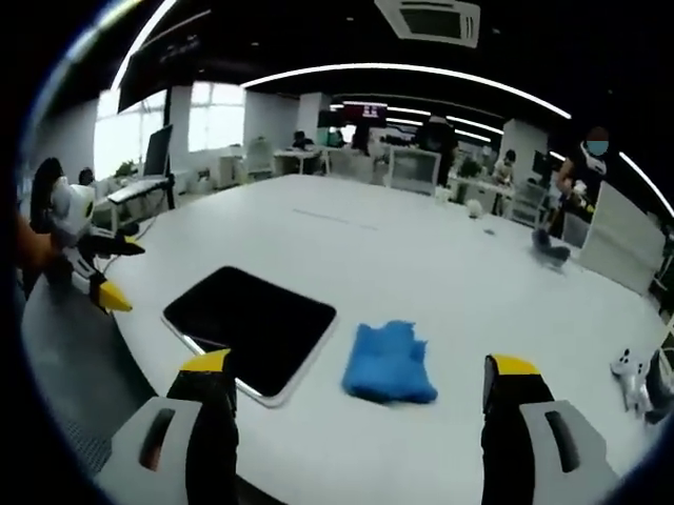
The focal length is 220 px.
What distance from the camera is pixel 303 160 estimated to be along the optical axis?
13.084 ft

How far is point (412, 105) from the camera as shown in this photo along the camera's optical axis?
5017mm

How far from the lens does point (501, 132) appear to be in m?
4.527

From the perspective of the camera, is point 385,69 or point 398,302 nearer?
point 398,302

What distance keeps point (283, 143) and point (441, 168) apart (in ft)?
19.088

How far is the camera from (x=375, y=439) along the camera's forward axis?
152 millimetres

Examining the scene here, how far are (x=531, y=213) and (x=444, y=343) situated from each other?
3.039 metres

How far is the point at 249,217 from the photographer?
0.597m

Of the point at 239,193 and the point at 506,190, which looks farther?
the point at 506,190

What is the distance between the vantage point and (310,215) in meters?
0.649

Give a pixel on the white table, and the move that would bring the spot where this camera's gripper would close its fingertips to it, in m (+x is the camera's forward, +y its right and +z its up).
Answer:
[442,263], offset (0.332, 0.188, 0.041)

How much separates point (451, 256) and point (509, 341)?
0.269 meters

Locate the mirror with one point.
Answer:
[250, 328]

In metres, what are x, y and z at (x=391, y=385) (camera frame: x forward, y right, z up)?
(0.189, 0.038, -0.126)

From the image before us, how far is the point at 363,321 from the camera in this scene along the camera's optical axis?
29.3 cm

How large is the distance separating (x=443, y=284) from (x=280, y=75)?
5878 millimetres

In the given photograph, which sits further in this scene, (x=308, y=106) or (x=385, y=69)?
(x=308, y=106)

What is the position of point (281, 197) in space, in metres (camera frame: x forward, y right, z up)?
(0.815, -0.273, 0.233)

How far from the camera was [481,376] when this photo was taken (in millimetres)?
212
